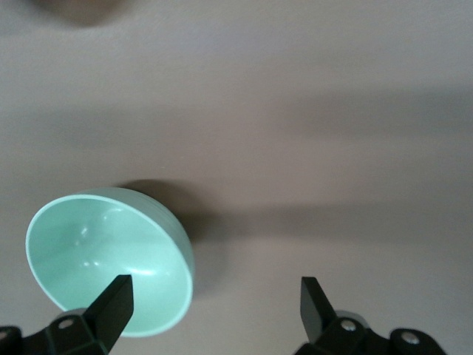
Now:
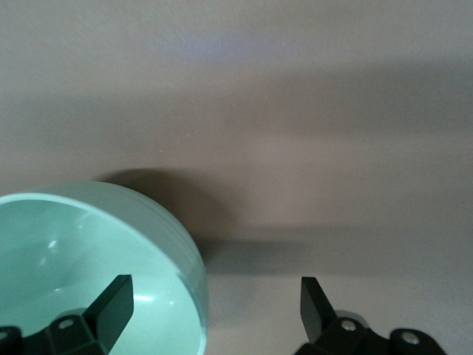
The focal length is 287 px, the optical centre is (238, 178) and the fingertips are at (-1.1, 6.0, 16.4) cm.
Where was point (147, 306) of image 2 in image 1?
[150, 278]
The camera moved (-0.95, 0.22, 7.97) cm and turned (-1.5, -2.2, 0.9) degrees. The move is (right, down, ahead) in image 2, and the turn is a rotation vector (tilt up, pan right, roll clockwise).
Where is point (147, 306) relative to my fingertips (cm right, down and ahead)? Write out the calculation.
Match in image 1: (150, 278)
Lens distortion: small
Corrected for the turn = (150, 278) rotated by (1.5, 2.2, -0.9) degrees = (164, 270)
Parallax in y = 270 − 306 = -36 px
Pixels from centre = 270 − 178 = 92 px
Depth = (focal length × move down − pixels from centre × move ahead) ÷ parallax = (287 × 0.22 − 92 × 7.97) ÷ (-36) = (63.14 − 733.24) ÷ (-36) = -670.1 ÷ (-36) = 18.6 cm
Right of the camera = (x − centre x) × depth ÷ focal length = (147 − 238) × 18.6 ÷ 287 = -5.9 cm
Down from the camera = (y − centre y) × depth ÷ focal length = (306 − 178) × 18.6 ÷ 287 = 8.3 cm
Offset = (right, down, depth) − fingertips = (-5.9, 8.3, 18.6) − (-1.1, 6.0, 16.4) = (-4.8, 2.3, 2.2) cm
Between the fingers? no
